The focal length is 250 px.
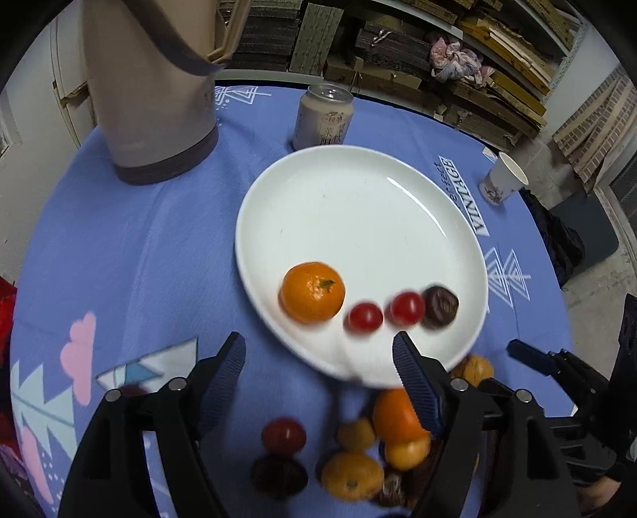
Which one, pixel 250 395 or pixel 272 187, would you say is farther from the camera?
pixel 272 187

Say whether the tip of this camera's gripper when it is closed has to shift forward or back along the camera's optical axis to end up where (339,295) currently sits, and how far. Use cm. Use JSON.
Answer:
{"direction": "forward", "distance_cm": 4.2}

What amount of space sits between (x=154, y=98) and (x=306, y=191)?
193 mm

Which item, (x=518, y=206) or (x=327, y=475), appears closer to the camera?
(x=327, y=475)

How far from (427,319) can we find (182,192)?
28.6cm

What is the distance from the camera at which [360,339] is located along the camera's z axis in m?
0.20

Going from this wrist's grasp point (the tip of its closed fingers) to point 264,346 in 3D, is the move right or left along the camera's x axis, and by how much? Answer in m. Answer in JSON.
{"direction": "left", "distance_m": 0.044}

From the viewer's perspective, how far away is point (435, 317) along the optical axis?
199mm

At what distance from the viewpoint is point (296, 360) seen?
7.30 inches

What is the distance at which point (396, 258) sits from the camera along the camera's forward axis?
0.25m

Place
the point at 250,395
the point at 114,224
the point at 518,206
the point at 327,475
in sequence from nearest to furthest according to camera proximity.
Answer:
the point at 327,475 → the point at 250,395 → the point at 114,224 → the point at 518,206

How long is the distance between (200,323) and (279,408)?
92mm

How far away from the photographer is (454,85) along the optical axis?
787 mm

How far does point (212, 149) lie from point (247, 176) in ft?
0.26

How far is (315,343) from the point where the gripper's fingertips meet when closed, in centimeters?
5.3

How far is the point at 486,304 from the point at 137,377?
1.082 feet

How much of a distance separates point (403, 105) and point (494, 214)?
1.04m

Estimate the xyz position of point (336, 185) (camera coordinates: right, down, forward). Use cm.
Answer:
(1.9, -9.8, 26.8)

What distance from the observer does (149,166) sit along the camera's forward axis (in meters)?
0.21

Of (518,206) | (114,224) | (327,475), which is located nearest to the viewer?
(327,475)

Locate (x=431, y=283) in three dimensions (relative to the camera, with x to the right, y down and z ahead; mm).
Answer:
(118, 13, 241)

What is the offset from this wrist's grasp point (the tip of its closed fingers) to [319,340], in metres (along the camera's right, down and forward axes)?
(0.000, 0.019, 0.054)

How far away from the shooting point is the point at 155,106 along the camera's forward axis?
156mm

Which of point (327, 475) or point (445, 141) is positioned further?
point (445, 141)

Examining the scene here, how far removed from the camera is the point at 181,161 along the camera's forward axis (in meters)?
0.23

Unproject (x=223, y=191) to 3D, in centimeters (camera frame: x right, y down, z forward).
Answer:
(-10.6, -8.7, 24.3)

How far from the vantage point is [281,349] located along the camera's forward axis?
0.612 feet
